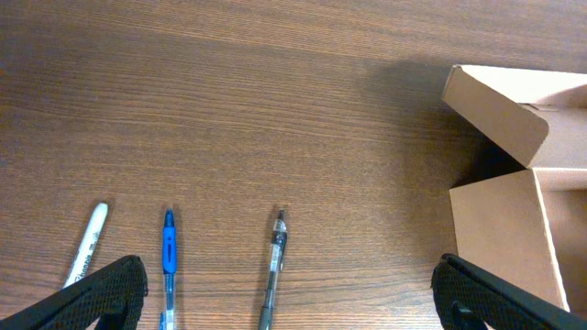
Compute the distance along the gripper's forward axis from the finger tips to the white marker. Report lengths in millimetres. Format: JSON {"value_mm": 116}
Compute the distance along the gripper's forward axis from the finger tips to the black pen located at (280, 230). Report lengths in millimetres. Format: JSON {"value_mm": 159}
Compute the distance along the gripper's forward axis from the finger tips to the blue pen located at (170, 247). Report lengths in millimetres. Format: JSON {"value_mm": 135}
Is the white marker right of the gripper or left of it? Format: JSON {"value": "left"}
